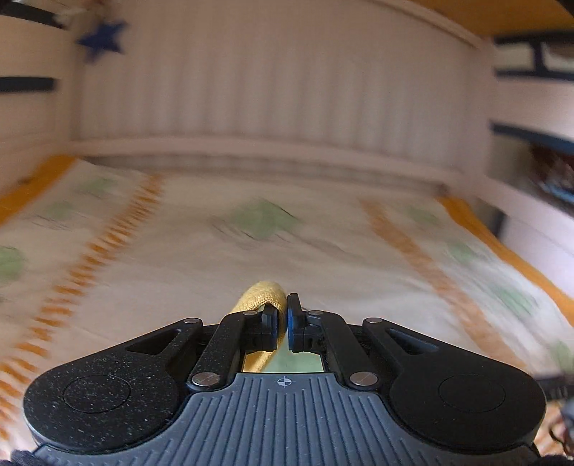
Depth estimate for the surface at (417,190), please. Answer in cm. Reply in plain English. It's about 108.3 cm away.
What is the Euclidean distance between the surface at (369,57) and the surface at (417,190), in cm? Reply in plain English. I'd say 61.9 cm.
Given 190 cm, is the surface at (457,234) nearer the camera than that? Yes.
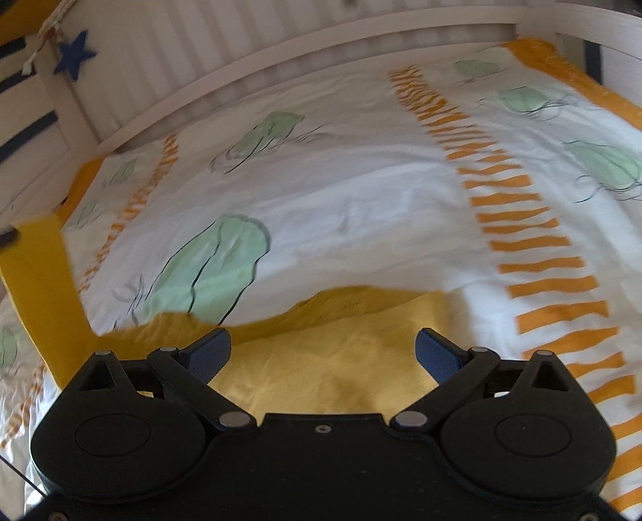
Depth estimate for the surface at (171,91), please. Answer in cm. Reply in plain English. It's about 88.3 cm away.
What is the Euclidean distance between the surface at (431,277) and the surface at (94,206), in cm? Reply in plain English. I'd say 93.0 cm.
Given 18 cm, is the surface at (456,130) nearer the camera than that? No.
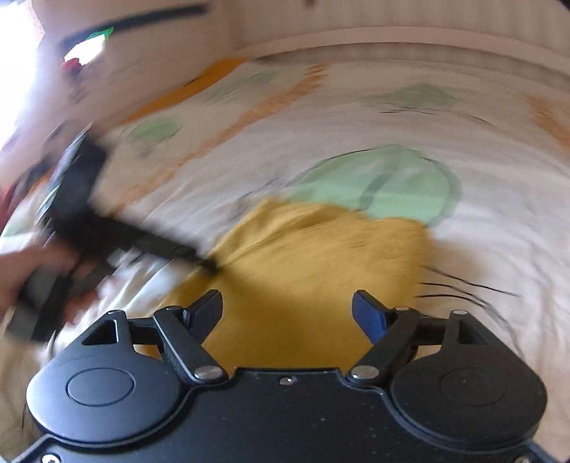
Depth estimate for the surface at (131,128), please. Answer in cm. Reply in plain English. It's about 60.8 cm away.
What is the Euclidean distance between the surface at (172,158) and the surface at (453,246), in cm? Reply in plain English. I'd say 59.3 cm.
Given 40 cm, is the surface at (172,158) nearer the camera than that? No.
